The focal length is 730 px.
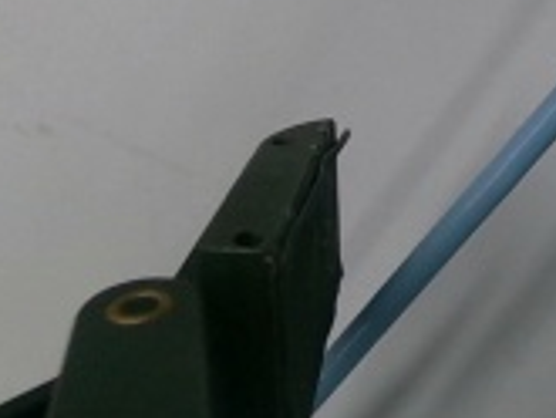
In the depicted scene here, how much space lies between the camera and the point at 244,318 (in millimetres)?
76

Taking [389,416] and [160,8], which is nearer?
[389,416]

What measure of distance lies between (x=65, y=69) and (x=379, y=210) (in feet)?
0.295

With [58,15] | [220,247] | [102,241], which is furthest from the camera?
[58,15]

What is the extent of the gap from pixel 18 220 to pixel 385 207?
0.088m

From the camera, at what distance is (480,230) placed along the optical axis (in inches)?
5.13

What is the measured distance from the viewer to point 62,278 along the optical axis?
17.0cm

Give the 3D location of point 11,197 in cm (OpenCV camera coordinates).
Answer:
(-5.9, -0.3, 18.3)

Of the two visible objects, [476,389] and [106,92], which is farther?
[106,92]

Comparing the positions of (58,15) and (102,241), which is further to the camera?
(58,15)

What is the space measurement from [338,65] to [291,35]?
1.4 centimetres

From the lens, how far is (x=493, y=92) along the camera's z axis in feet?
0.443

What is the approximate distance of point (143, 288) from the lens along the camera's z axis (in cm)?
7.6

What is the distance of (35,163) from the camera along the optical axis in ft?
0.598

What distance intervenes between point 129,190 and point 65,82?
0.118 feet

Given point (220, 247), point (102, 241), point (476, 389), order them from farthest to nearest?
point (102, 241)
point (476, 389)
point (220, 247)

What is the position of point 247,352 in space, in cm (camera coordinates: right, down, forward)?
(-0.3, 1.4, 7.7)

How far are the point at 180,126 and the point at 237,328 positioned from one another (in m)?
0.096

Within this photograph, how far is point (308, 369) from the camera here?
8.5cm

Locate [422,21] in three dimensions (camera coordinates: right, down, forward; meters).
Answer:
(0.030, -0.038, 0.145)

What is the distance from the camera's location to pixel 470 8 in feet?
0.463

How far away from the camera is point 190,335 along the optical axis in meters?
0.068
